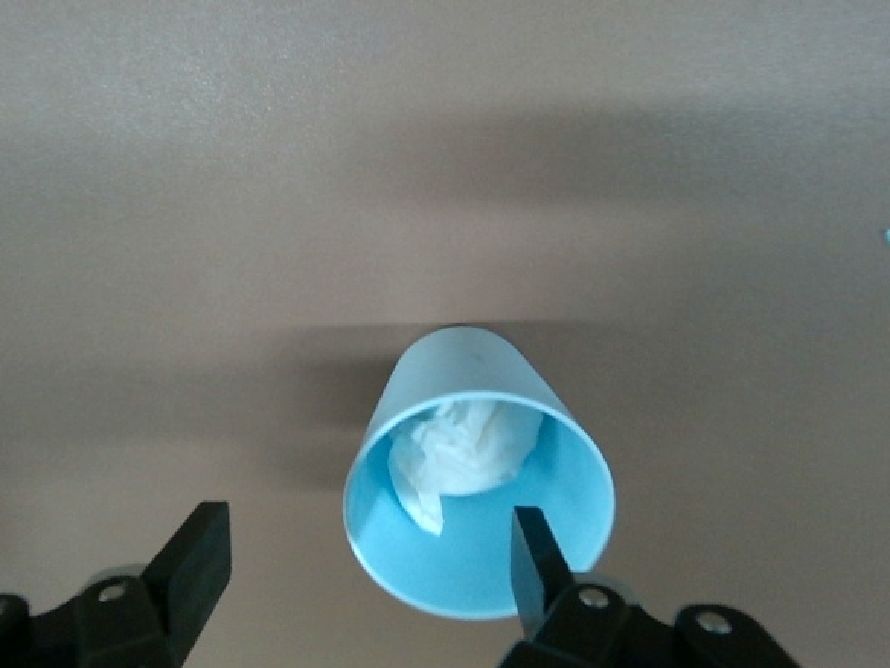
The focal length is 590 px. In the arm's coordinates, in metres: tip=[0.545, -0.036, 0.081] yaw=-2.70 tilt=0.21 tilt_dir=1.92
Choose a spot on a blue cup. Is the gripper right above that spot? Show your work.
Blue cup: pixel (451, 575)
Going straight down, the gripper lands at: (376, 488)
Error right in the picture: about 0.024 m
Error up in the picture: about -0.029 m
Picture right, in the arm's axes = (cos(yaw), sin(yaw)) = (cos(-2.70), sin(-2.70)) = (-0.904, -0.427)
Picture up, in the arm's axes = (-sin(yaw), cos(yaw)) = (0.427, -0.904)
Move = error right * picture right + error up * picture up = 0.024 * (-0.904, -0.427) + (-0.029) * (0.427, -0.904) = (-0.034, 0.016) m
Target = tip + move = (0.545, -0.036) + (-0.034, 0.016) = (0.511, -0.020) m
Length of the move = sqrt((-0.034)^2 + 0.016^2) = 0.038 m
Lined up (within 0.02 m)? 0.038 >= 0.02, so no
